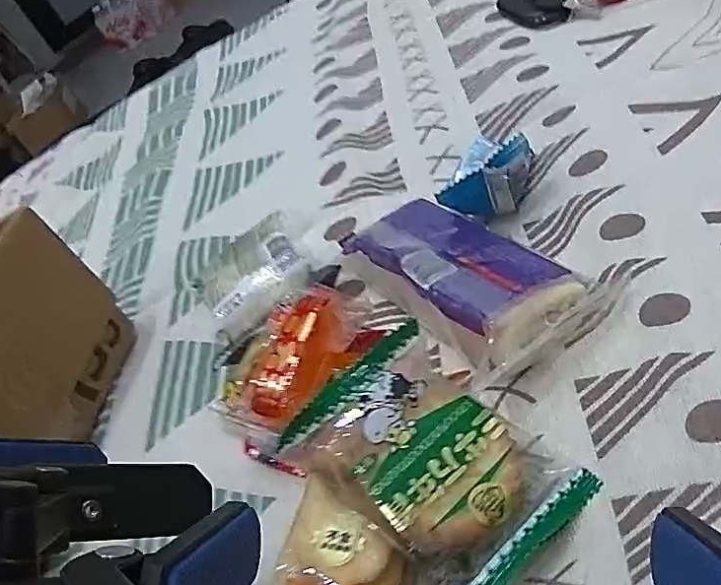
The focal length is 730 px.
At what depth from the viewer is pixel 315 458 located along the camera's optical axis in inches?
8.60

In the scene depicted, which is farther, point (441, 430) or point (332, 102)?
point (332, 102)

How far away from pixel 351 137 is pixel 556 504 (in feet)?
0.910

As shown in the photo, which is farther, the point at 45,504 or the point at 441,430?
the point at 441,430

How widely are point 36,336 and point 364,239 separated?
0.549ft

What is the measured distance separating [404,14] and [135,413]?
1.115 feet

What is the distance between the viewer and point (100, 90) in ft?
8.062

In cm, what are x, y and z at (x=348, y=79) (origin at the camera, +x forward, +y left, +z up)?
(48.2, 1.0, 14.3)

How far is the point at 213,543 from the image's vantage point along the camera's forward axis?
11.3 cm

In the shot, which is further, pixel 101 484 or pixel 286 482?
pixel 286 482

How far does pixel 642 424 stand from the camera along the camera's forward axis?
21.3cm

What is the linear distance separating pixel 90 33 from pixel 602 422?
11.330ft

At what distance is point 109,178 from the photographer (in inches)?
23.97

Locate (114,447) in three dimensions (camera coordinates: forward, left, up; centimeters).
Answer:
(34.3, 12.2, -7.4)

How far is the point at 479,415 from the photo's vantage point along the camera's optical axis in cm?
21.4

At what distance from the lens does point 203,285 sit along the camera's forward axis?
366mm

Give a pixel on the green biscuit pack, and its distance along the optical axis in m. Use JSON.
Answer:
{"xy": [442, 477], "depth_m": 0.203}

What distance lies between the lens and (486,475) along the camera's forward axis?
0.670 feet
